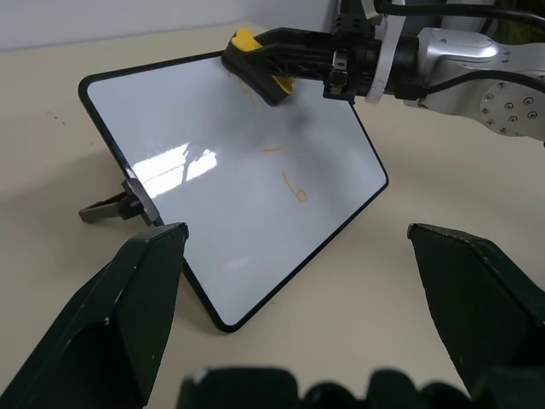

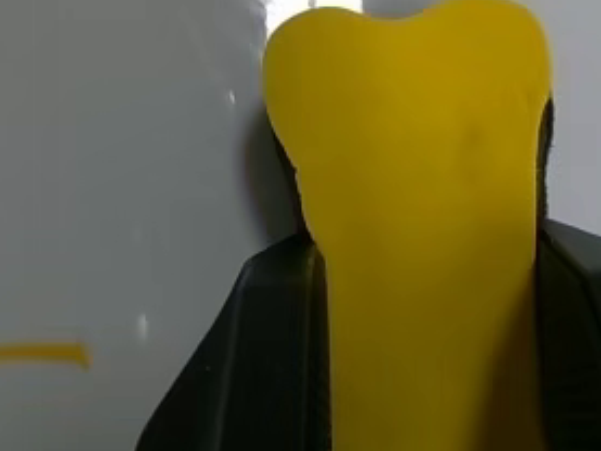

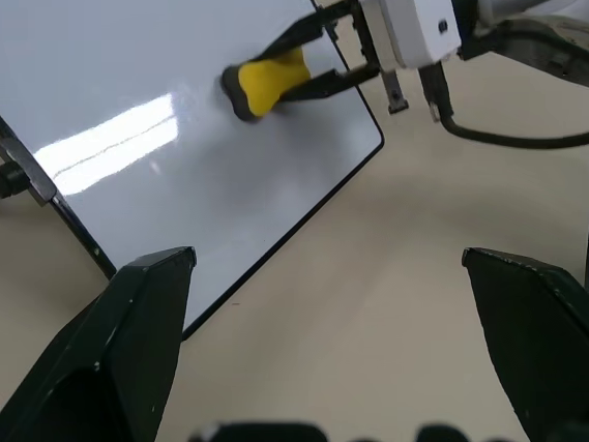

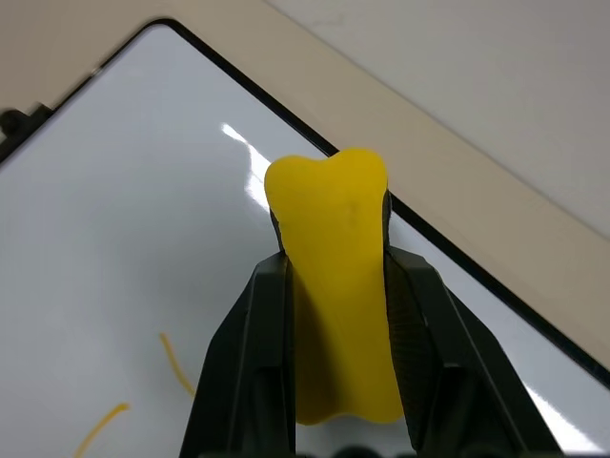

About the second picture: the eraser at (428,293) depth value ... 9.0cm
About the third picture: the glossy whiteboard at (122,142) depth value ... 21.6cm
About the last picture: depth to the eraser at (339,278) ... 9.2cm
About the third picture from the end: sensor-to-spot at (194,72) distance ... 12.1cm
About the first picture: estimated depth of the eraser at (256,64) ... 27.9cm
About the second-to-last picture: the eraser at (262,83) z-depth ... 27.0cm
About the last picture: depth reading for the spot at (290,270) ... 9.1cm
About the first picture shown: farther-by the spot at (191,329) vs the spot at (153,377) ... 16.1cm
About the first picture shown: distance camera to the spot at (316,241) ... 30.5cm
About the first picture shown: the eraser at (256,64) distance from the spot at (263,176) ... 9.4cm
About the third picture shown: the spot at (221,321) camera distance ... 22.9cm
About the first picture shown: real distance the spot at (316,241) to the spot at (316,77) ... 14.1cm
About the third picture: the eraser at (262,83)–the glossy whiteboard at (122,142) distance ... 10.1cm
